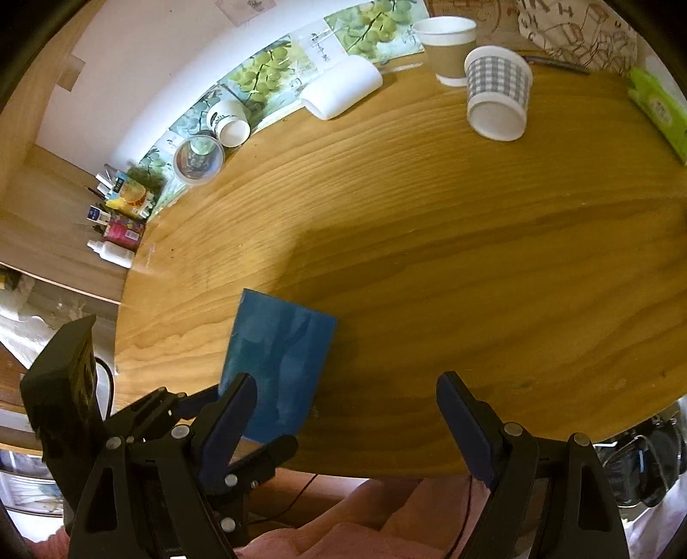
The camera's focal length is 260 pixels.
Is the surface at (265, 301) nearer the camera than the surface at (144, 379) is? -> Yes.
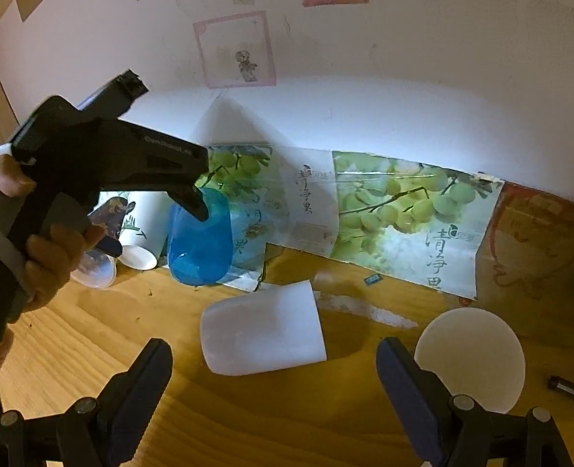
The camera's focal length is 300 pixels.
Is the surface at (56, 412) nearer the camera than the surface at (326, 3) is? -> No.
